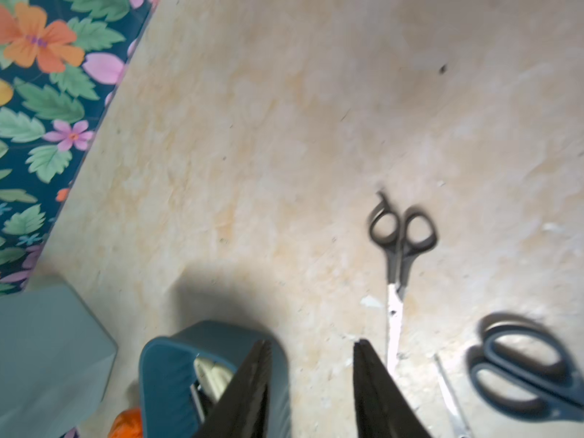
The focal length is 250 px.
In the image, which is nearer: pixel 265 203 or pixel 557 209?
pixel 557 209

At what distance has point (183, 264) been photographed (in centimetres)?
32.4

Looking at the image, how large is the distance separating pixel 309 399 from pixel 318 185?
208 millimetres

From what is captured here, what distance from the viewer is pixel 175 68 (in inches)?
11.69

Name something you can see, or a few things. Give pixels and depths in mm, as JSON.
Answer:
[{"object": "box", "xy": [171, 363], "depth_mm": 295}]

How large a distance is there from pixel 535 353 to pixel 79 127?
60.9 cm

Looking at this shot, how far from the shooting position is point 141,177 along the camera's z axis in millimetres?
345

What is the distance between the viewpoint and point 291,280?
0.25m

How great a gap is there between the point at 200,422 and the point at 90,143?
405 millimetres

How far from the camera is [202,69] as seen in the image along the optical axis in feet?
0.92

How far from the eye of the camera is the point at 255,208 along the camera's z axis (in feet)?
0.87

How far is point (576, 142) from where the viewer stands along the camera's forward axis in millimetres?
149

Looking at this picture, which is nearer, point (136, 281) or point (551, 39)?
point (551, 39)

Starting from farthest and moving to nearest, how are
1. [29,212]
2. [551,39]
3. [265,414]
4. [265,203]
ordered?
[29,212] > [265,203] > [551,39] > [265,414]

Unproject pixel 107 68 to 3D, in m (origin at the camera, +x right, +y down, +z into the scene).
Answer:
(-0.266, -0.204, 0.365)

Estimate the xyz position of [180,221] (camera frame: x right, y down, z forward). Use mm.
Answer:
(-140, 3, 318)

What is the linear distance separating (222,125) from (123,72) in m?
0.19

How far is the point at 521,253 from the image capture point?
0.17 m
